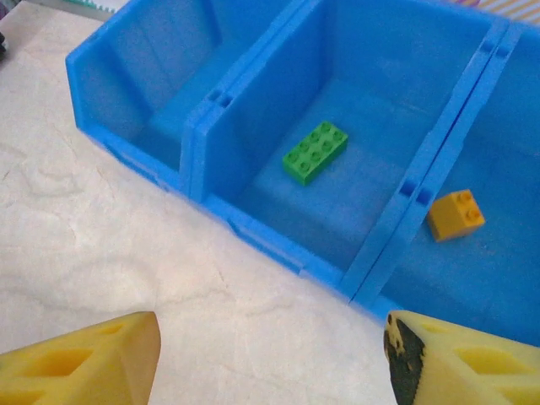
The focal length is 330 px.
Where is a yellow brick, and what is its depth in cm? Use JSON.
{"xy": [454, 217], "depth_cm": 27.7}
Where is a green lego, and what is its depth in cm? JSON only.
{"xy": [321, 147], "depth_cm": 32.4}
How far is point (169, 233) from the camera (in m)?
0.330
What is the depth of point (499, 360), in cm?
6.8
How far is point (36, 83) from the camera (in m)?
0.444
